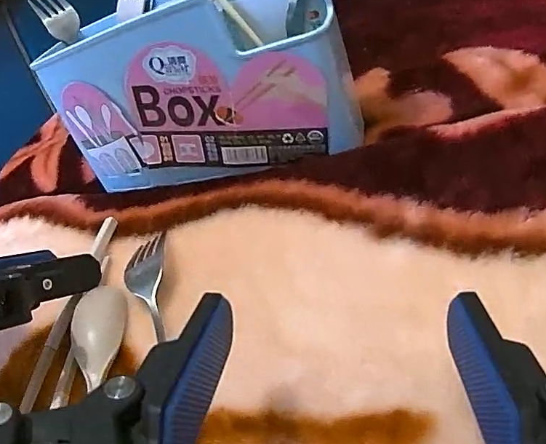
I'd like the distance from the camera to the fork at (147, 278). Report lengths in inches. The fork at (147, 278) lies at roughly 7.9 in from the camera.
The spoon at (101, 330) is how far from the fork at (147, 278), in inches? Measured in 3D, the distance from the fork at (147, 278) to the spoon at (101, 330) is 1.3 in.
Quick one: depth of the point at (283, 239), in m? From the viewpoint of this photo, the point at (283, 239) is 0.202 m away.
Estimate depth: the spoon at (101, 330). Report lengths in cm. The spoon at (101, 330) is at a depth of 19.0 cm.
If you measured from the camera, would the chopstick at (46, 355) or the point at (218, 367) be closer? From the camera's viewpoint, the closer of the chopstick at (46, 355) and the point at (218, 367) is the point at (218, 367).
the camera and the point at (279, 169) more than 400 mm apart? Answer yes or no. No.
